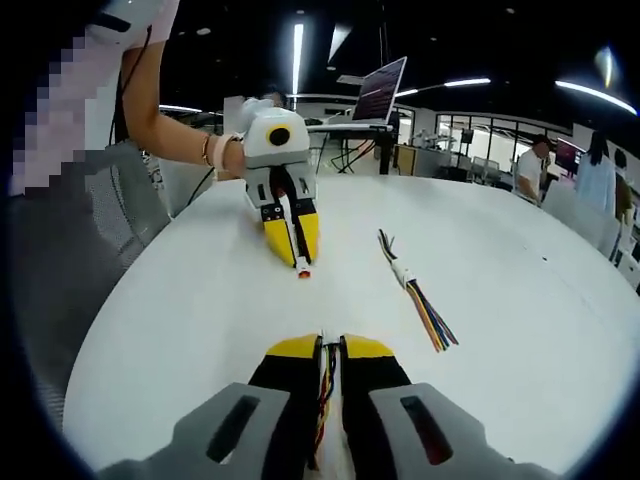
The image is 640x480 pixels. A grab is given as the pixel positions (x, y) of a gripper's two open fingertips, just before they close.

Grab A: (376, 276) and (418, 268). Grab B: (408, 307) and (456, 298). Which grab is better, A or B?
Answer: A

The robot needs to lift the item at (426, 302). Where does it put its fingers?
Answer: [[388, 281], [418, 276]]

